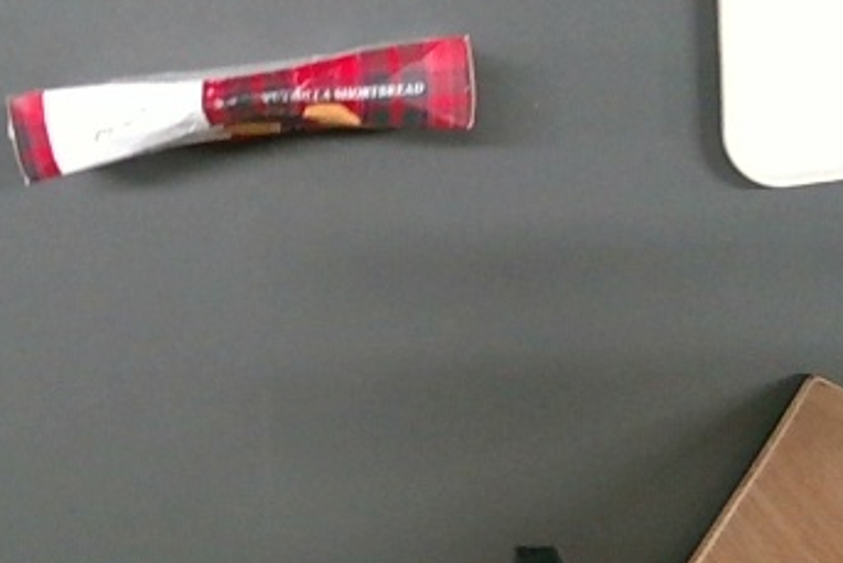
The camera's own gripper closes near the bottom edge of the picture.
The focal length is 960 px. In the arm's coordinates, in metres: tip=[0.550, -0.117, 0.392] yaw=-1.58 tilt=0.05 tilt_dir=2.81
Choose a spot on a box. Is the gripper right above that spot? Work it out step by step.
Box: pixel (242, 109)
Spot straight below the gripper: (283, 198)
Offset right in the picture ≈ -0.015 m
Offset up in the picture ≈ 0.058 m
Picture right, in the arm's axes = (cos(yaw), sin(yaw)) = (cos(-1.58), sin(-1.58)) = (-0.009, -1.000)
Picture up, in the arm's axes = (-sin(yaw), cos(yaw)) = (1.000, -0.009)
Move = offset right * picture right + offset up * picture up = -0.015 * (-0.009, -1.000) + 0.058 * (1.000, -0.009) = (0.058, 0.014) m
New position = tip + move = (0.550, -0.117) + (0.058, 0.014) = (0.608, -0.103) m
Length of the move = sqrt(0.058^2 + 0.014^2) = 0.060 m
Lined up (within 0.02 m)? 0.060 >= 0.02, so no
